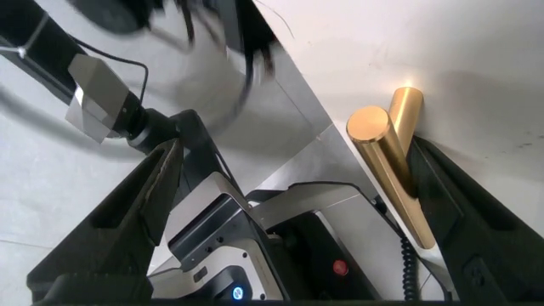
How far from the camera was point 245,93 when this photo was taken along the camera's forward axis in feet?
2.517

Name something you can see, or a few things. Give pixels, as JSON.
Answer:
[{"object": "handle", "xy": [393, 166]}]
